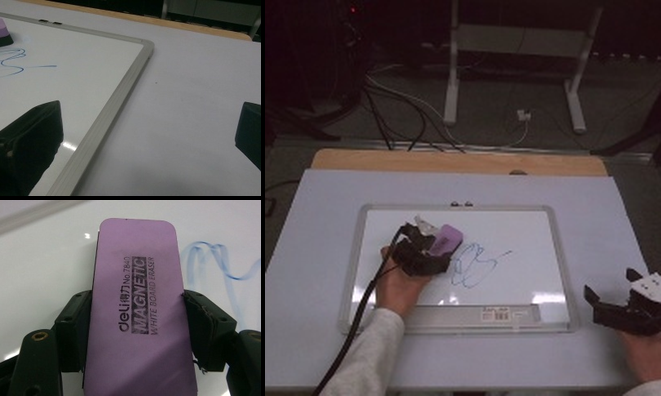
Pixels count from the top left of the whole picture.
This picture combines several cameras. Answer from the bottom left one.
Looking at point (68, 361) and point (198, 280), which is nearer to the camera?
point (68, 361)

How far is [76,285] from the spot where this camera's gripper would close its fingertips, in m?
0.047

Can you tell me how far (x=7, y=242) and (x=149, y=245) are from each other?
119mm

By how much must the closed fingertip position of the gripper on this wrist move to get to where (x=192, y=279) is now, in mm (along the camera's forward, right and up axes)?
(24, 43, 20)

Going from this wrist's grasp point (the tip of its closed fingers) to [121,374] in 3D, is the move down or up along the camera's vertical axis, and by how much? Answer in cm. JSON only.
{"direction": "down", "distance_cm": 2.6}

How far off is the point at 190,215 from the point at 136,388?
0.155 meters

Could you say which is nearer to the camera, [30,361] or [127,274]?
[30,361]

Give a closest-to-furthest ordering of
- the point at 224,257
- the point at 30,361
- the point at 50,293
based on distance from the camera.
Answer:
the point at 30,361 < the point at 50,293 < the point at 224,257

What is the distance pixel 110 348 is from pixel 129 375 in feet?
0.045

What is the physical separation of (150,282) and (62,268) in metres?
0.076

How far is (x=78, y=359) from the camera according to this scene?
0.229 ft

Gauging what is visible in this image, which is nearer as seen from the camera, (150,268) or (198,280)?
(150,268)

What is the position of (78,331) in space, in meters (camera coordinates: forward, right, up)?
(0.068, -0.020, -0.013)

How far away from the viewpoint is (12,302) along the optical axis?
118 mm

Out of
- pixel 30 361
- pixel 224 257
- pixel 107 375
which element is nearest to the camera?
pixel 30 361

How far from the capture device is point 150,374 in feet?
0.247

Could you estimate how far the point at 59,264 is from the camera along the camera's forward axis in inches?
5.24

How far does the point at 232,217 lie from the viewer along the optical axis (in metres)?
0.169

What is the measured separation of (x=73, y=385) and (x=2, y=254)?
11.5 cm

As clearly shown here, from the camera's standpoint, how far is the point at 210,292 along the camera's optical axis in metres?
0.134

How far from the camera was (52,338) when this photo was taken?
0.061 metres

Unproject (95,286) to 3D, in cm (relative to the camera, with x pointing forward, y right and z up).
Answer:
(8.6, -1.8, 0.6)

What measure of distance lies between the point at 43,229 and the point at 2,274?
0.164 feet

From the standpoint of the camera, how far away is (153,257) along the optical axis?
0.095m

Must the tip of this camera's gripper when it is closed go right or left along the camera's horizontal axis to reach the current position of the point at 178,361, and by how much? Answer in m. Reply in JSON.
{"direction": "right", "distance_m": 0.017}

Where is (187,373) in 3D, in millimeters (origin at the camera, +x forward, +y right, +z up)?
(77, 25, -32)

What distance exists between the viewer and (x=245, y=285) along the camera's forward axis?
139mm
